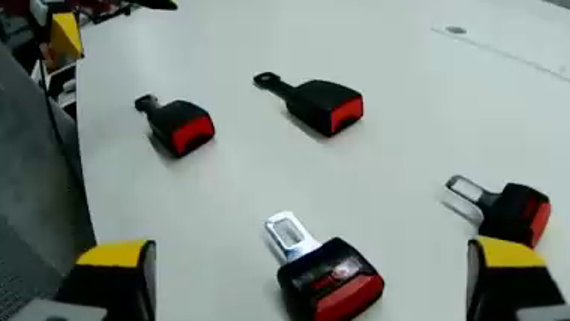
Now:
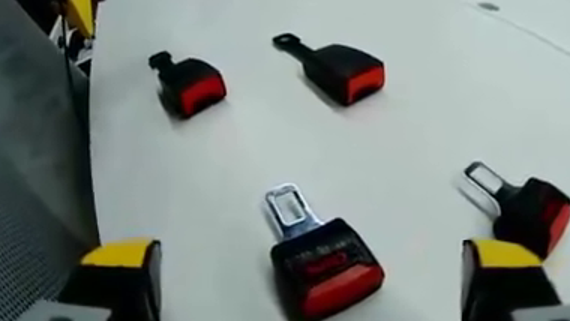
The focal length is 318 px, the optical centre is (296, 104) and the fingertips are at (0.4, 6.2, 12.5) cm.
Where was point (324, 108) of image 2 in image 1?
[308, 140]
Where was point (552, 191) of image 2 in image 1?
[530, 192]
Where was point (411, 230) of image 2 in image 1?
[403, 242]
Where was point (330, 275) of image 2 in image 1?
[336, 287]
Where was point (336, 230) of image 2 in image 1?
[335, 247]
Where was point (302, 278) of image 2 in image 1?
[310, 293]
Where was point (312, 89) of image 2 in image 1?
[296, 123]
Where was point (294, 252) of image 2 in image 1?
[300, 271]
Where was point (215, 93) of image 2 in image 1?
[204, 133]
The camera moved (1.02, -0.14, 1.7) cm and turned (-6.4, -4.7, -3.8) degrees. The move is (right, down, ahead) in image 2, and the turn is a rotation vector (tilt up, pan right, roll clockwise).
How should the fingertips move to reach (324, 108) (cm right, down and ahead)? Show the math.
In image 1: (308, 140)
Lens distortion: small
With the camera's turn undone = (308, 140) rotated by (6.4, 4.7, 3.8) degrees = (333, 106)
Parallax in x = 333 - 324 = 9 px, too small to triangulate
Estimated depth ≈ 27.6 cm
Right of the camera = (x - centre x) * depth / focal length = (324 - 296) * 27.6 / 318 = 2.4 cm
Down from the camera = (y - centre y) * depth / focal length = (108 - 104) * 27.6 / 318 = 0.3 cm
From the fingertips = (right, down, depth) - fingertips = (2.4, 0.3, 27.6) - (0.4, 6.2, 12.5) = (2.0, -5.9, 15.1) cm
Between the fingers? no
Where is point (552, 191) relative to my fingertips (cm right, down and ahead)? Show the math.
In image 1: (530, 192)
Lens distortion: too large to triangulate
Estimated depth ≈ 14.6 cm
Right of the camera ≈ 16.1 cm
Down from the camera ≈ 5.5 cm
From the fingertips = (right, down, depth) - fingertips = (16.1, 5.5, 14.6) - (0.4, 6.2, 12.5) = (15.7, -0.7, 2.1) cm
Between the fingers? no
